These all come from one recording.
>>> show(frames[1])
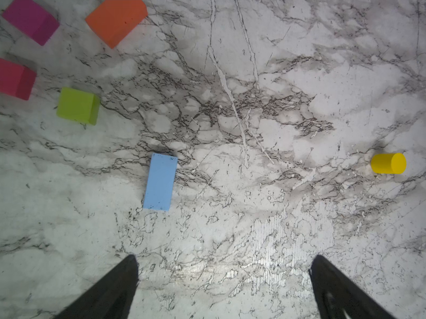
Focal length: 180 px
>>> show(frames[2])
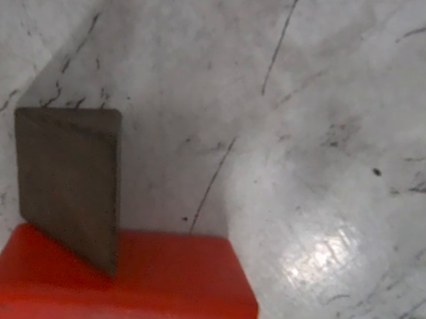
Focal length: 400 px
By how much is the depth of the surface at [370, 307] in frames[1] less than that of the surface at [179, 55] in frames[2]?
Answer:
4.3 cm
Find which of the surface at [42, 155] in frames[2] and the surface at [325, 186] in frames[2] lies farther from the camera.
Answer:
The surface at [325, 186] in frames[2]
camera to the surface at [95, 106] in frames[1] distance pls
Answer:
20.8 cm
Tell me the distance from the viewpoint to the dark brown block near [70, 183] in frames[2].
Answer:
8.7 cm
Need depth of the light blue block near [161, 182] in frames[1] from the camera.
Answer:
21.1 cm
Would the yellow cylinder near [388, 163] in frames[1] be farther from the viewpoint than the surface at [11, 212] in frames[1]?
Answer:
Yep
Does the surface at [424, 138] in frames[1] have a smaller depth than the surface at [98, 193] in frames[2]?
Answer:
Nope
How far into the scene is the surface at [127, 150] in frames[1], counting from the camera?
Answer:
22.0 cm
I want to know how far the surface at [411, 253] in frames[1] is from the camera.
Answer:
28.9 cm
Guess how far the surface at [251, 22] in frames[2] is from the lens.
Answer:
10.2 cm
